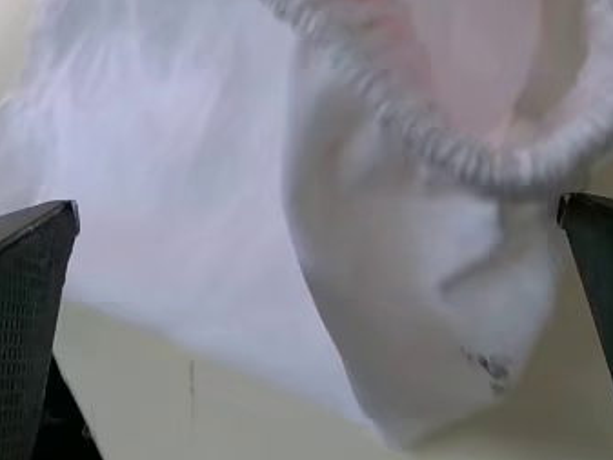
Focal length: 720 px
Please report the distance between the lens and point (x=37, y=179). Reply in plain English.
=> Close to 271 mm.
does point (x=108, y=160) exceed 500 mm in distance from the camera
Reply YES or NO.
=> NO
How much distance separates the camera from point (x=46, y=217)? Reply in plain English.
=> The camera is 91 mm from point (x=46, y=217).
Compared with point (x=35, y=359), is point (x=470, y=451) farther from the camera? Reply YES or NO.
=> YES
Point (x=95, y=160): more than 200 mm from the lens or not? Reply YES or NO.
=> YES
